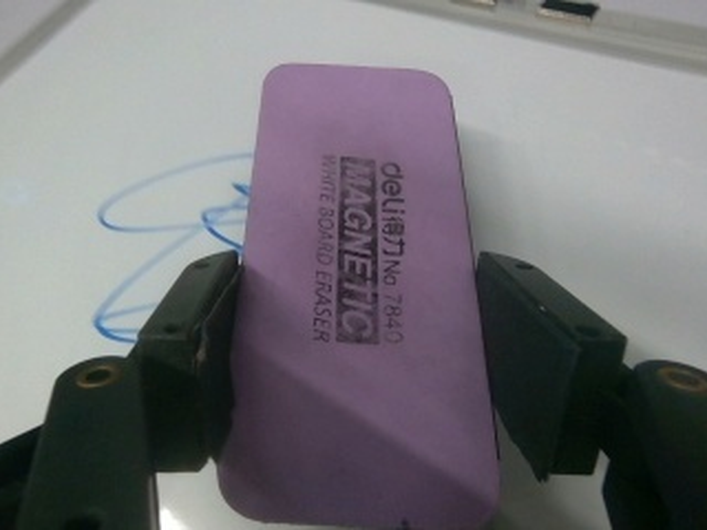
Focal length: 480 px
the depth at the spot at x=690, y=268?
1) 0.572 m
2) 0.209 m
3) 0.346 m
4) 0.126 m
4)
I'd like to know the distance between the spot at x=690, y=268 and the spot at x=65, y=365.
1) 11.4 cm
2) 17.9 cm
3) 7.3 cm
2)
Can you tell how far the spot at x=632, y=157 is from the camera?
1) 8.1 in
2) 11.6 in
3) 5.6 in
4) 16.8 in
3)
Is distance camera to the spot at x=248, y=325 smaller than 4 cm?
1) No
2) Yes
1)
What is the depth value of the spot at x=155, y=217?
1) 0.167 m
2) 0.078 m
1)
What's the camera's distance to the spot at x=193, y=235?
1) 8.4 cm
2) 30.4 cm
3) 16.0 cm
3)
